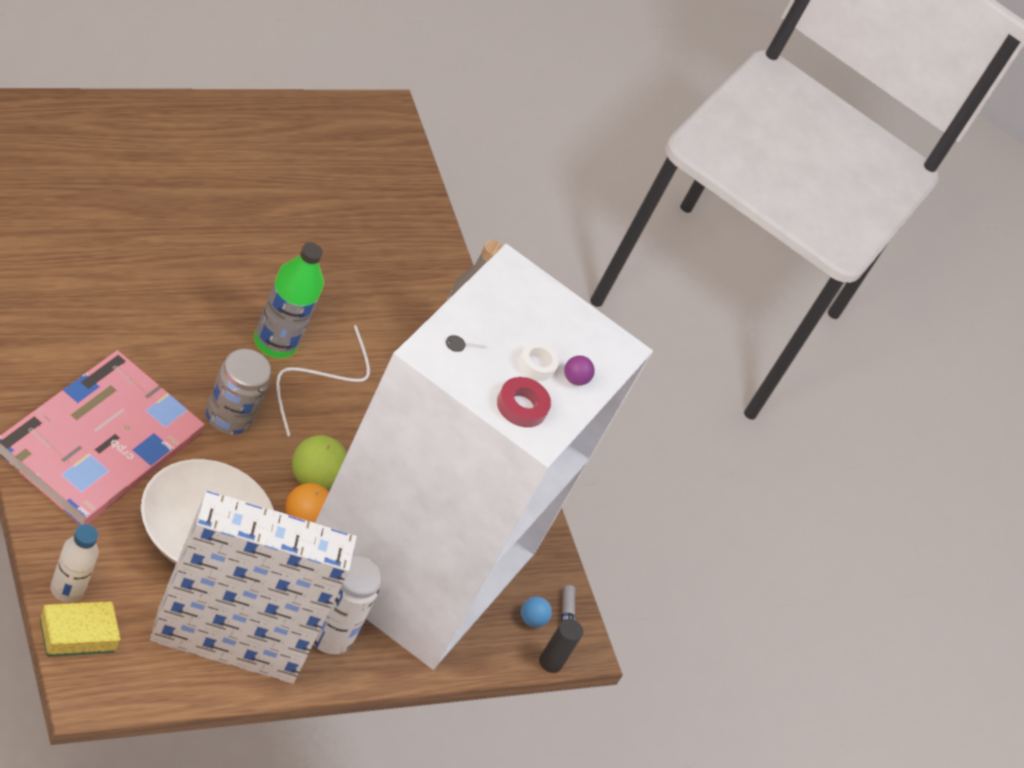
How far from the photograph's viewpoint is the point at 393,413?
326.8cm

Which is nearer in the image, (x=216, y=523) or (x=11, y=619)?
(x=216, y=523)

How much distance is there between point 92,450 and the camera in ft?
11.596

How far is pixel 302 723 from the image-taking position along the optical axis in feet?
14.132

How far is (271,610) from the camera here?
130.57 inches

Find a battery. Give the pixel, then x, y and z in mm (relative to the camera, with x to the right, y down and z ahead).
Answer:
(568,602), at (80, 310, 3646)

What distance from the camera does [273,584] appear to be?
3.274 m

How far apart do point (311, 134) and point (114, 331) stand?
55.4cm

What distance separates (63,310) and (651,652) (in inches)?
56.16

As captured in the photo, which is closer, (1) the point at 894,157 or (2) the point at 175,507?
(2) the point at 175,507

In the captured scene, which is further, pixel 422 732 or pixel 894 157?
pixel 894 157

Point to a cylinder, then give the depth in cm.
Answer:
[561,645], 353.2 cm

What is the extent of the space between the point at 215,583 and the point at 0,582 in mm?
1107

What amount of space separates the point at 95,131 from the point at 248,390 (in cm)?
59.5

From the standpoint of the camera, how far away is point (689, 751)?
178.32 inches

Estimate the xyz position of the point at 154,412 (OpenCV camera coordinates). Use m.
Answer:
(-0.502, 0.040, 3.609)

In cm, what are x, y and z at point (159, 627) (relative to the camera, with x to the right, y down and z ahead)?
(-46.3, 32.0, 337.7)

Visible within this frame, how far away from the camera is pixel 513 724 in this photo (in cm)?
444.4

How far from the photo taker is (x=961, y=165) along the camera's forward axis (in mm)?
5763
